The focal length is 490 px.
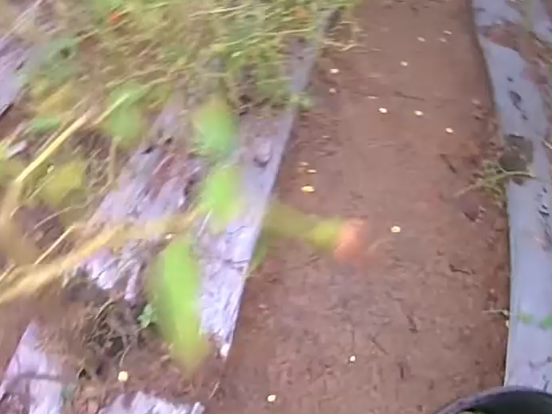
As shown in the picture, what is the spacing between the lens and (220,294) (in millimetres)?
1478

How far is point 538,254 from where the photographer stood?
1.650 meters

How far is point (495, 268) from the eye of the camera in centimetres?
171.9

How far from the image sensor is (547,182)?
76.32 inches

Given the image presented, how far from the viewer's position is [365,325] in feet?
5.351

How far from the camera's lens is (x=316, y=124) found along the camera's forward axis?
6.776ft

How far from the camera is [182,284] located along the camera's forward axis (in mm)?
1497

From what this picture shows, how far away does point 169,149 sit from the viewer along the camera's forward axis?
1828mm

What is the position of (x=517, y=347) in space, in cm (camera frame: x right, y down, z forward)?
(82.7, 43.4, 145.6)

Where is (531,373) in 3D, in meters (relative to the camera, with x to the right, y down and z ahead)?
(0.855, 0.502, 1.379)

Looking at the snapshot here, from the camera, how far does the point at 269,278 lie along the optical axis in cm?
164.3
